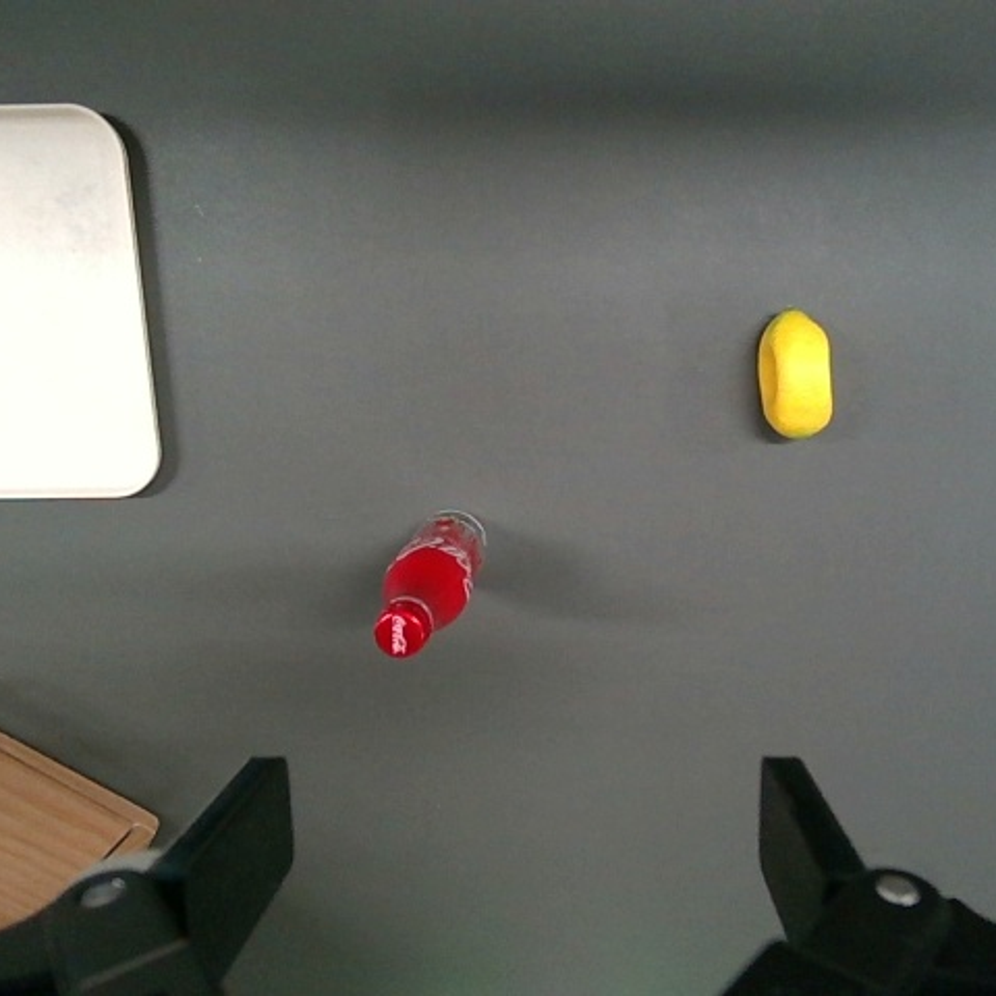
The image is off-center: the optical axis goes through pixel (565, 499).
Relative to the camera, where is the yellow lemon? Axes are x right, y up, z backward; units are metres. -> (0.152, 0.081, -0.528)
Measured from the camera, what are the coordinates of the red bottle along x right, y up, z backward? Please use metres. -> (-0.080, -0.049, -0.457)
